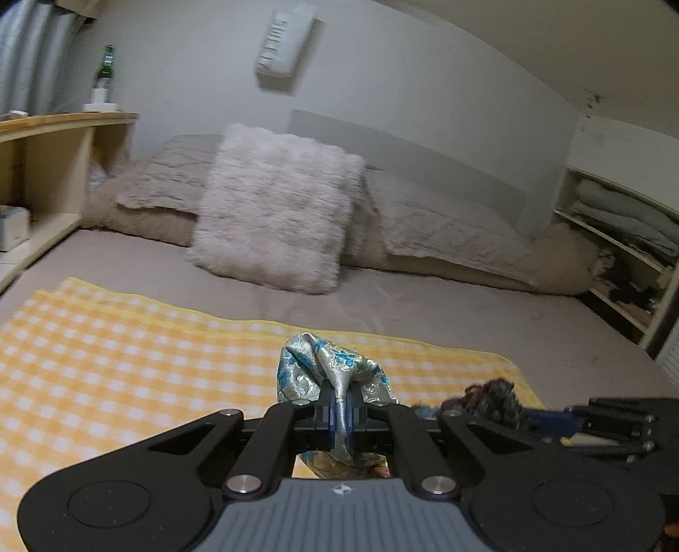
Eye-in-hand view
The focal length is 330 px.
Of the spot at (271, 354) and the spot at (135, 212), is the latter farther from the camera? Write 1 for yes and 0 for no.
1
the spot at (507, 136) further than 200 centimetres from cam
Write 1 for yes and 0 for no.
0
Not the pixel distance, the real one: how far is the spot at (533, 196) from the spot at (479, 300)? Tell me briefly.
approx 86.4 centimetres
